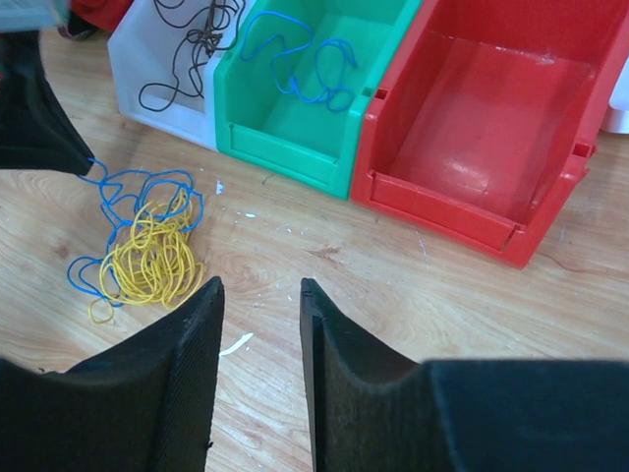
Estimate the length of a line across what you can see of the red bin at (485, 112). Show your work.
True span ≈ 12.1 cm
Edge pixels: (394, 56), (595, 139)
Apparent span = √((595 - 394)² + (139 - 56)²) = 217 px
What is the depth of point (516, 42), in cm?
31.7
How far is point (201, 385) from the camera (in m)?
0.104
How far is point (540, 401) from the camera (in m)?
0.032
